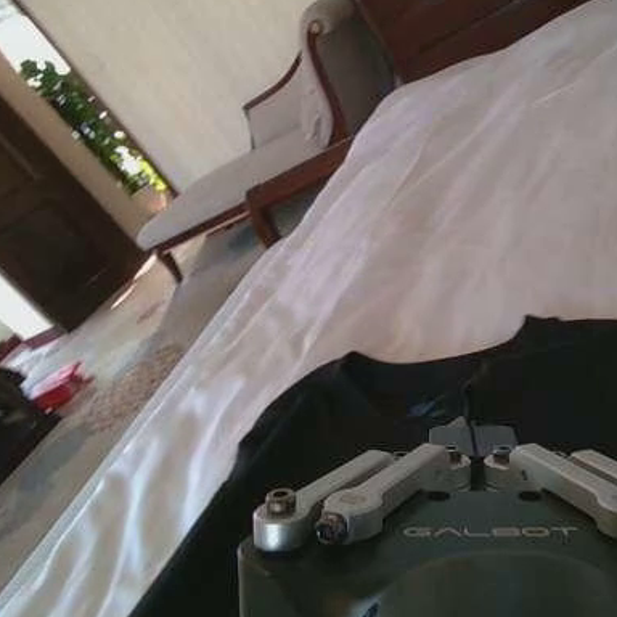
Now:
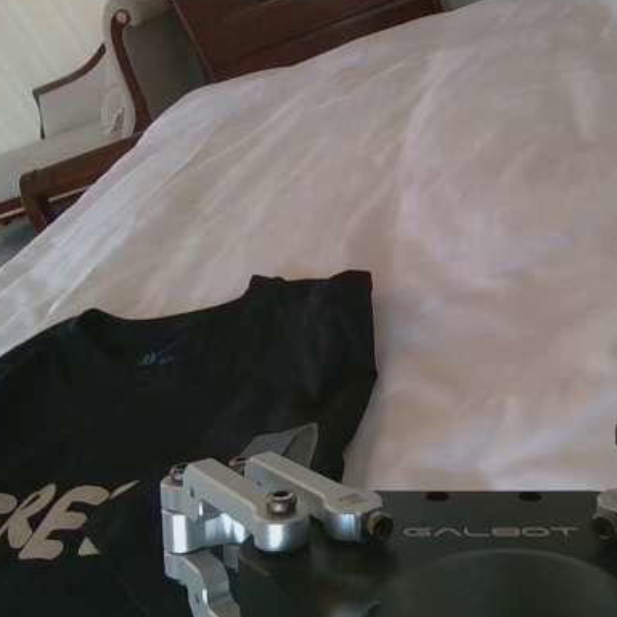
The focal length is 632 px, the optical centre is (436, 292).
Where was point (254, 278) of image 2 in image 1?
[527, 319]
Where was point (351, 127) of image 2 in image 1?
[587, 122]
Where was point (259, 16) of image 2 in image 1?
[440, 5]
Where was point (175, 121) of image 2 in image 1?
[383, 127]
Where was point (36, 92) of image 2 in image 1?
[245, 107]
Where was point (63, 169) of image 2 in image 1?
[280, 181]
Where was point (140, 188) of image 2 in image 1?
[366, 205]
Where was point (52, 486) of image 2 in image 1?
hidden
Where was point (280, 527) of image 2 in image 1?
moved
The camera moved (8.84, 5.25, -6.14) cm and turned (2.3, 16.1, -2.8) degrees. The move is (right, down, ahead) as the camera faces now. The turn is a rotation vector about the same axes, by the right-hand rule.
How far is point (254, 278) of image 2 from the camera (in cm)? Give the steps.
Same point in image 1: (527, 319)
Lens distortion: small
Without the rotation = (527, 319) rotated by (-2.3, -16.1, 2.8) degrees = (346, 345)
Shift in x = 346 − 254 = 92 px
Pixels from centre = 346 − 436 = -90 px
Depth = (focal length × move right − pixels from centre × move ahead) ÷ shift = (632 × 8.84 − (-90) × (-6.14)) ÷ 92 = (5586.88 − 552.6) ÷ 92 = 5034.28 ÷ 92 = 54.7 cm
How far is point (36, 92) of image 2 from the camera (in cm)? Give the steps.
Same point in image 1: (245, 107)
Lens distortion: small
Without the rotation = (245, 107) rotated by (-2.3, -16.1, 2.8) degrees = (41, 96)
Shift in x = 41 − 36 = 5 px, too small to triangulate
Depth by eye ≈ 347.2 cm
